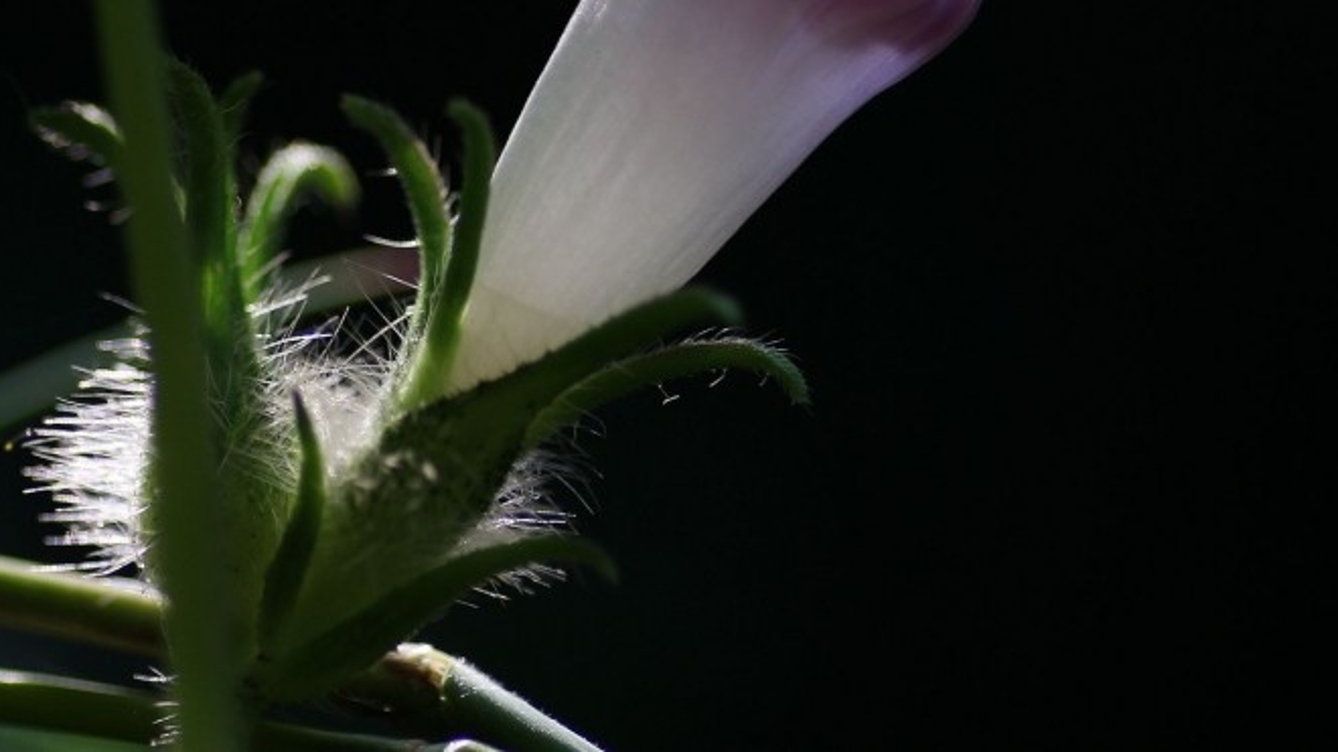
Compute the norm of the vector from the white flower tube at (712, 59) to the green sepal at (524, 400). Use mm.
20 millimetres

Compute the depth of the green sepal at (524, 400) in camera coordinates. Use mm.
146 millimetres

